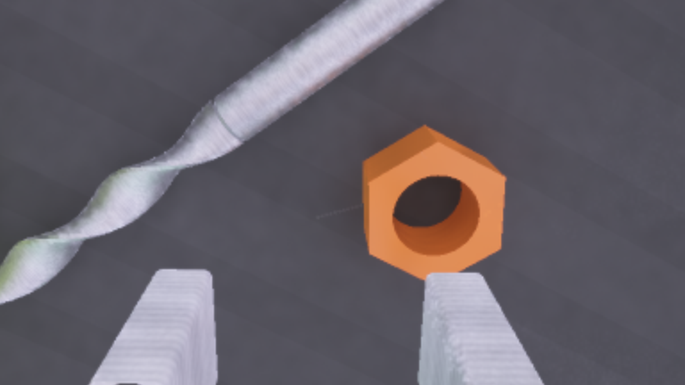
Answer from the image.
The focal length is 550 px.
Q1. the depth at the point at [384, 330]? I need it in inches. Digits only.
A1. 5.2

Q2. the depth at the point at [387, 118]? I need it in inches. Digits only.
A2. 4.5

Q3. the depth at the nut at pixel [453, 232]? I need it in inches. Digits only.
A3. 4.5

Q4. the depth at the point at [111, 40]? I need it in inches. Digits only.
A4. 4.1

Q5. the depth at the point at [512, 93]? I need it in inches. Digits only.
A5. 4.4

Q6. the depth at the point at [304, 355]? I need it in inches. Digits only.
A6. 5.2

